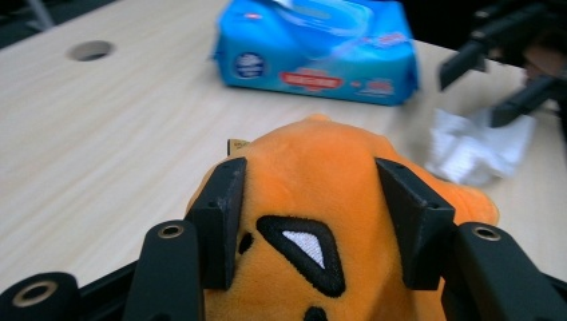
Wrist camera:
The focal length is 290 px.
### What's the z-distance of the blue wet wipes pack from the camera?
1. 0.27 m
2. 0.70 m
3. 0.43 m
1

